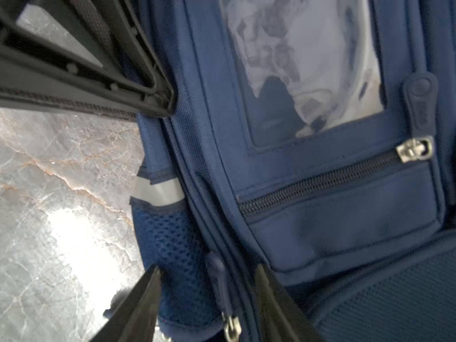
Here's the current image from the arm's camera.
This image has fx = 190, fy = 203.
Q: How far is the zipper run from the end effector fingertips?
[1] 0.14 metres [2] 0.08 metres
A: [1]
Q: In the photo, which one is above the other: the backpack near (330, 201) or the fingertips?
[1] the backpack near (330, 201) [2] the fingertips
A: [1]
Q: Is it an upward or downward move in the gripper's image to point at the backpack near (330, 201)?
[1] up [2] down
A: [1]
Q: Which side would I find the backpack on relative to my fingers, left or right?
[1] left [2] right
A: [2]
